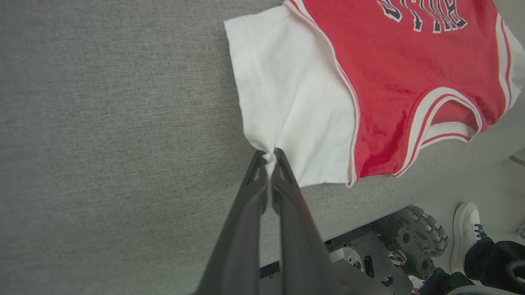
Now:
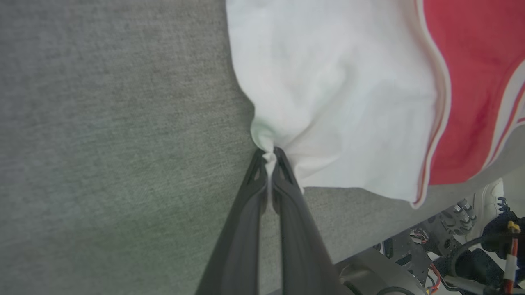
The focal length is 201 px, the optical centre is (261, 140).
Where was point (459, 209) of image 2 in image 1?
[430, 228]
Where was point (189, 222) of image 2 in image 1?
[192, 188]
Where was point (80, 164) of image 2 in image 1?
[128, 141]
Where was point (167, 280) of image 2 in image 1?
[171, 237]
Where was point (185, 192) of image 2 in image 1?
[192, 166]
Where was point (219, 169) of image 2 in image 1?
[215, 151]
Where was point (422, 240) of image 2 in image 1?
[401, 261]
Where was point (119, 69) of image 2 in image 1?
[161, 86]
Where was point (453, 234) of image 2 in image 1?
[429, 256]
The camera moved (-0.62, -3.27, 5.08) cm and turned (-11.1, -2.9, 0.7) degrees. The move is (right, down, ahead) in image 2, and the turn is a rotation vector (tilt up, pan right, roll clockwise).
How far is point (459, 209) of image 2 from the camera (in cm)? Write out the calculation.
Same point in image 1: (430, 228)
Lens distortion: too large to triangulate
Estimated depth ≈ 40.9 cm
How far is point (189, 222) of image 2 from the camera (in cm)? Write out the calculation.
Same point in image 1: (192, 188)
Lens distortion: small
With the camera's turn undone = (192, 188) rotated by (11.1, 2.9, -0.7) degrees = (205, 148)
Disparity in y = 148 − 222 = -74 px
Pixels from centre = 148 − 140 = 8 px
Depth = (focal length × move down − pixels from centre × move ahead) ÷ disparity = (201 × (-3.27) − 8 × 5.08) ÷ (-74) = (-657.27 − 40.64) ÷ (-74) = -697.91 ÷ (-74) = 9.4 cm
